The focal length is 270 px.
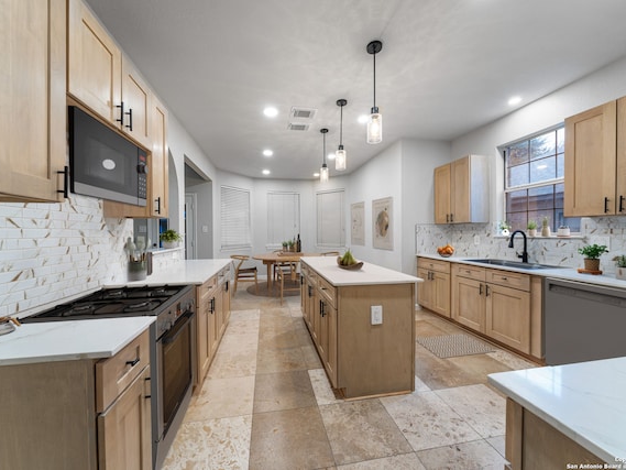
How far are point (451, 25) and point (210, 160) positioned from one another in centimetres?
455

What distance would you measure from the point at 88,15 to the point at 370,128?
5.74 feet

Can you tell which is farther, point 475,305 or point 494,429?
point 475,305

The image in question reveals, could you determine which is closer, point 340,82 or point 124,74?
point 124,74

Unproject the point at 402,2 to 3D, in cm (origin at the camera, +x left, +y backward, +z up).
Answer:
(-57, -171, 148)

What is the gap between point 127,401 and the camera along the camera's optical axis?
1.06 meters

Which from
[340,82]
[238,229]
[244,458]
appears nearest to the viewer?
[244,458]

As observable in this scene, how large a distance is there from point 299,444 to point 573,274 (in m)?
2.65

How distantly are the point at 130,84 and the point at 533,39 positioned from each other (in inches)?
116

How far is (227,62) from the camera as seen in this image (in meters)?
2.28

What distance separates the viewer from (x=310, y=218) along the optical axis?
7277 millimetres

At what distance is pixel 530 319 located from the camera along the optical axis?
2.59 meters

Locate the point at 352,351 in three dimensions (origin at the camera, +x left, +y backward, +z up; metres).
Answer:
(-0.29, -2.01, -0.87)

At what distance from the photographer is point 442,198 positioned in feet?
13.5

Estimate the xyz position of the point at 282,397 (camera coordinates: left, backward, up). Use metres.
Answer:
(0.24, -2.04, -1.24)

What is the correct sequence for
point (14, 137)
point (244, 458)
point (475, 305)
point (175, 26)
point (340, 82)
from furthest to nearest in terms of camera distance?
point (475, 305), point (340, 82), point (175, 26), point (244, 458), point (14, 137)

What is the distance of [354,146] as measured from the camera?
15.1 ft

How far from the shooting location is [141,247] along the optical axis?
2.35 meters

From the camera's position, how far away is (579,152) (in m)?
2.45

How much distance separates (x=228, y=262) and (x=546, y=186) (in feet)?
12.5

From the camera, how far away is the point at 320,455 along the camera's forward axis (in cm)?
152

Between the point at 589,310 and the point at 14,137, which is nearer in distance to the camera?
the point at 14,137

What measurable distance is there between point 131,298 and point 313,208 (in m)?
5.84
